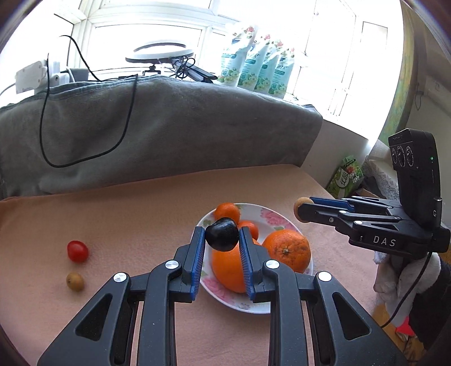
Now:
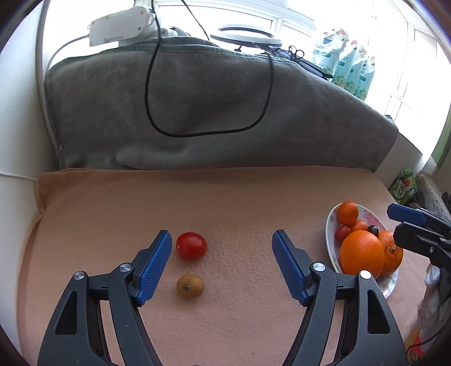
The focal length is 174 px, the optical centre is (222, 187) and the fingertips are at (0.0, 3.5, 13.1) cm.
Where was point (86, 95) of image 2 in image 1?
[13, 138]
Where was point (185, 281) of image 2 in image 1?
[69, 277]
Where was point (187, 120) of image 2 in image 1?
[74, 151]
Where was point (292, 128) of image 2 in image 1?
[160, 140]
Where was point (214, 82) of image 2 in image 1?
[83, 117]
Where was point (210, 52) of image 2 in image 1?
[77, 93]
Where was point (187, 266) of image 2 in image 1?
[76, 267]
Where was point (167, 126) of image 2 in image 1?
[61, 158]
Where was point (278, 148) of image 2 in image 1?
[151, 161]
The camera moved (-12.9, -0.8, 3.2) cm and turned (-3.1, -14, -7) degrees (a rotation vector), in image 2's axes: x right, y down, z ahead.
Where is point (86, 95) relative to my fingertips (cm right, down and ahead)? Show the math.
In image 1: (13, 138)
Lens distortion: too large to triangulate
Depth ~ 15.8 cm
Right of the camera ~ -18.7 cm
Down from the camera ~ -12.7 cm
Offset = (right, down, depth) - fingertips = (-18.7, -12.7, 15.8) - (0.0, 3.5, 13.1) = (-18.7, -16.2, 2.7) cm
Between the fingers? no
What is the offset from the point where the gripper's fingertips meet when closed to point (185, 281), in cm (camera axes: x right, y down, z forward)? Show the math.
In image 1: (69, 277)
Lens distortion: too large to triangulate
Depth ~ 14.5 cm
Right of the camera ~ -3.5 cm
Down from the camera ~ 9.0 cm
Offset = (right, down, depth) - fingertips = (-3.5, 9.0, 14.5) - (0.0, 3.5, 13.1) = (-3.5, 5.5, 1.4) cm
Between the fingers? no
